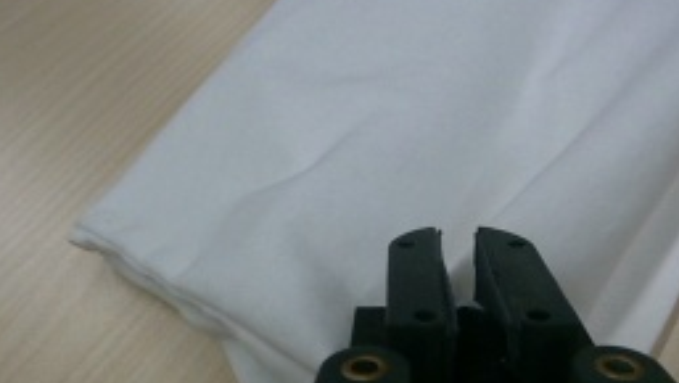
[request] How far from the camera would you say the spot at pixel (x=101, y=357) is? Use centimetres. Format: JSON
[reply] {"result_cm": 17.4}
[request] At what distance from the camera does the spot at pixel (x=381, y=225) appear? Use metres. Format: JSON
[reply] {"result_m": 0.162}
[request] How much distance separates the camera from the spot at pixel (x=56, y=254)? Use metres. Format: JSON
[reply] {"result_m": 0.212}
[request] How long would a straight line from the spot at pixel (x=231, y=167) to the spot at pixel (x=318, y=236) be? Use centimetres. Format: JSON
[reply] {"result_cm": 5.6}
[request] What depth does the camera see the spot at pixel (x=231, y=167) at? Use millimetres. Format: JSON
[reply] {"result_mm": 206}
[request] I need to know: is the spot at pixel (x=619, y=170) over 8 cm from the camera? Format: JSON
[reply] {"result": true}
